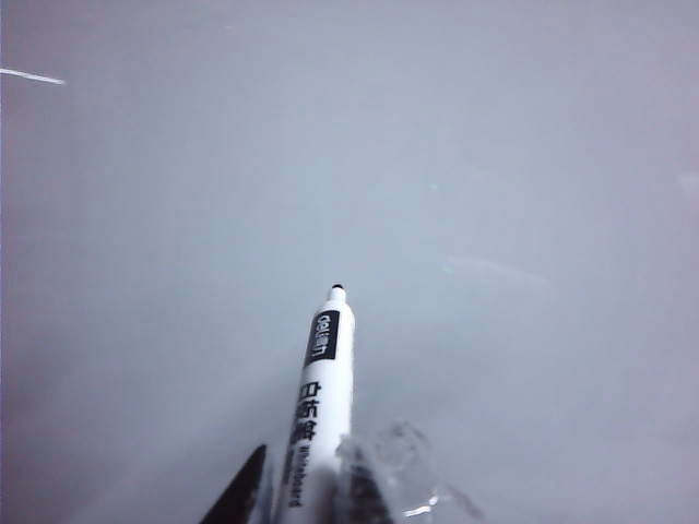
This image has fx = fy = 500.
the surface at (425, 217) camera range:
22.7 centimeters
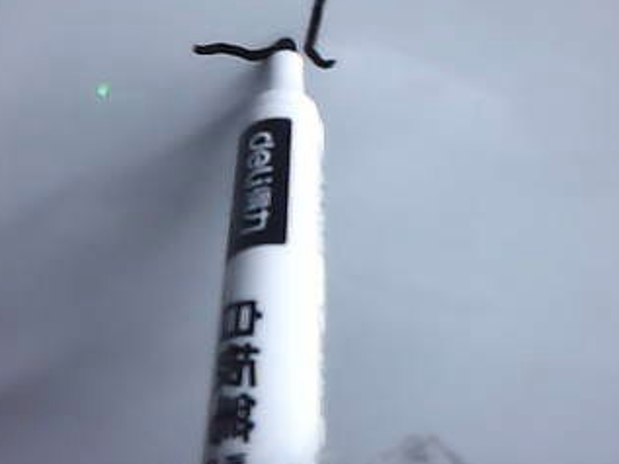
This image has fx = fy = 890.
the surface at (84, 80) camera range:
18.2 centimeters
